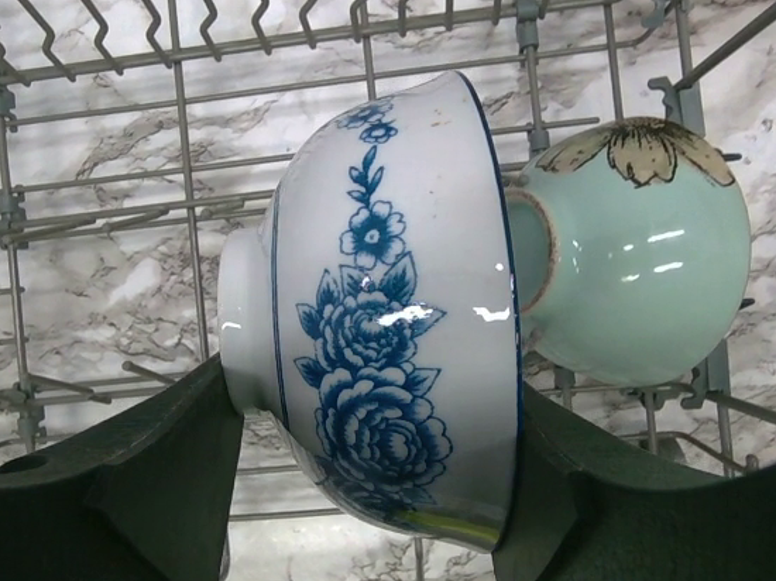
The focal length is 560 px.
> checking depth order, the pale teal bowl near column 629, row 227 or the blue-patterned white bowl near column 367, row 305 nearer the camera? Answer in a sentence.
Between the blue-patterned white bowl near column 367, row 305 and the pale teal bowl near column 629, row 227, the nearer to the camera turns out to be the blue-patterned white bowl.
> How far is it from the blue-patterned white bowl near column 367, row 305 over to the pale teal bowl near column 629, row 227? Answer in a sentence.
The blue-patterned white bowl near column 367, row 305 and the pale teal bowl near column 629, row 227 are 141 millimeters apart.
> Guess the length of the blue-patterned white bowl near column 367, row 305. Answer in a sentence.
The true length of the blue-patterned white bowl near column 367, row 305, not its pixel size, is 88 millimeters.
